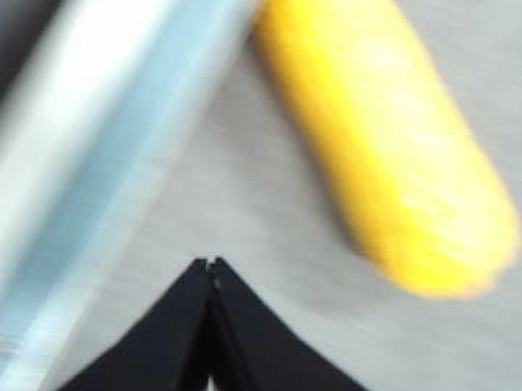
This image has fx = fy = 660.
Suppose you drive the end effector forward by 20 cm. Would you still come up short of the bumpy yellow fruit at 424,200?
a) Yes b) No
b) No
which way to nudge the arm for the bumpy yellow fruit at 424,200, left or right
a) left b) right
b) right
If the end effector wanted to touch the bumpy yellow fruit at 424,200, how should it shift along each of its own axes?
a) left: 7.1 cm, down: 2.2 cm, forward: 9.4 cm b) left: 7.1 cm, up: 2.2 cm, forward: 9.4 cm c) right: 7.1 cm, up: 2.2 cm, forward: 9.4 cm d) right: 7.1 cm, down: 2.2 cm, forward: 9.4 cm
d) right: 7.1 cm, down: 2.2 cm, forward: 9.4 cm
